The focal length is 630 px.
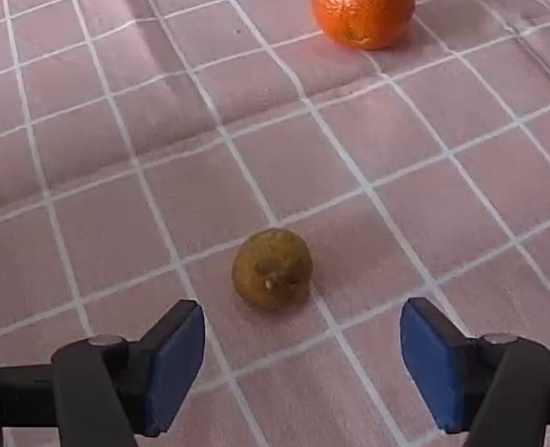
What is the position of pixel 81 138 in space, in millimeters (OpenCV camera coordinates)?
(-83, -35, 259)

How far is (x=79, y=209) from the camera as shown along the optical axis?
0.239m

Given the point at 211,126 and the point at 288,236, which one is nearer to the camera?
the point at 288,236

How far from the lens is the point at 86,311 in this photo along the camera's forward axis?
0.215 meters

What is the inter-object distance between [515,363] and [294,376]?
4.58 inches

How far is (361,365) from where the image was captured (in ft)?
0.663

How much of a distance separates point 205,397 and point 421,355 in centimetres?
9.5

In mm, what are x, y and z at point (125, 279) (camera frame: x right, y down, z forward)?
(-54, 21, 222)

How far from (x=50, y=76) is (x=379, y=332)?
0.630 feet

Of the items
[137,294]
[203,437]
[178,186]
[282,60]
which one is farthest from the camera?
[282,60]

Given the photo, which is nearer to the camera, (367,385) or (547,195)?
(367,385)

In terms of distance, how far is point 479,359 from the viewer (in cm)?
10.3

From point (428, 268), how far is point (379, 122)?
0.072 m

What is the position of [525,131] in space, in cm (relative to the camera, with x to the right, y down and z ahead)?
(10.9, -3.9, 25.6)

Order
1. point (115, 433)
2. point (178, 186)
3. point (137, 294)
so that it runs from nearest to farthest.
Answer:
point (115, 433) → point (137, 294) → point (178, 186)

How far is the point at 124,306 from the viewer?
0.710 ft

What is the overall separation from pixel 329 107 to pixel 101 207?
0.343 feet

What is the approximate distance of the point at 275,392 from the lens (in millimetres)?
198

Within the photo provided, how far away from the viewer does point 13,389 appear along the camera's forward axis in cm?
9.3

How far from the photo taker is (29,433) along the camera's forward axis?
0.189m

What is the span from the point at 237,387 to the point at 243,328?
2.1 centimetres

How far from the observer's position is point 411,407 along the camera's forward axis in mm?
194

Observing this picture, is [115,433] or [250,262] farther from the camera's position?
[250,262]
